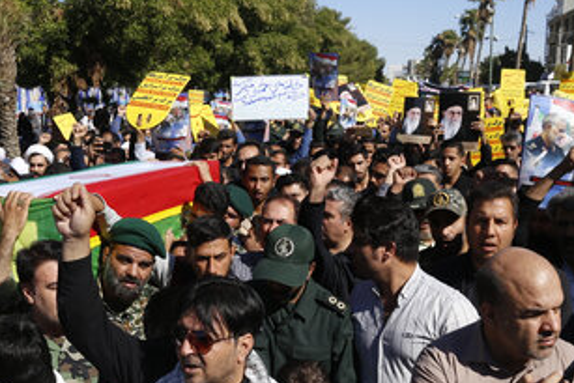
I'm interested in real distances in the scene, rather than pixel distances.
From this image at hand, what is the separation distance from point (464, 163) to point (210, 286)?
6945 millimetres

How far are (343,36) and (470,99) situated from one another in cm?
5800

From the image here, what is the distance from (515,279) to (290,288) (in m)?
1.42

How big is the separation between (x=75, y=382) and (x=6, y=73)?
13.7m

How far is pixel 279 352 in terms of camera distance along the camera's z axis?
148 inches

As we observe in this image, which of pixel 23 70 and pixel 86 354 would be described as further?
pixel 23 70

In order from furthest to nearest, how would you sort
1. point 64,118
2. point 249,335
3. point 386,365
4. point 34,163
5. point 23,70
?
point 23,70
point 64,118
point 34,163
point 386,365
point 249,335

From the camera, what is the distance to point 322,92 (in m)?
20.0

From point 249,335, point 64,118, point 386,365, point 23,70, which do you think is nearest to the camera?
point 249,335

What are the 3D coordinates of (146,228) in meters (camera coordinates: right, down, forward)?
(-0.65, 0.17, 3.78)

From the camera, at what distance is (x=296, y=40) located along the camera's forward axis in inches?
1596

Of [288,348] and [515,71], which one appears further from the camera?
[515,71]

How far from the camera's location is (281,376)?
318 cm

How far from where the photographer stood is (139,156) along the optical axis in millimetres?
11666

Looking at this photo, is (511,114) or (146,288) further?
(511,114)

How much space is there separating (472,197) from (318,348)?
1.70m

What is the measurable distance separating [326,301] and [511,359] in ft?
4.40

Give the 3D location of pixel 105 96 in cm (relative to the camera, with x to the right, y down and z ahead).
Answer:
(-531, -277, 2423)

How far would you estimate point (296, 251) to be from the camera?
3.89 metres

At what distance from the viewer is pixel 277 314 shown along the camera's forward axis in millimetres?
3851

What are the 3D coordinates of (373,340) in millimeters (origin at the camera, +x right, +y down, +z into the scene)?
(396, 692, 3804)

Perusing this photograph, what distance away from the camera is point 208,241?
4.03 m

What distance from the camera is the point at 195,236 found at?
4.06 meters
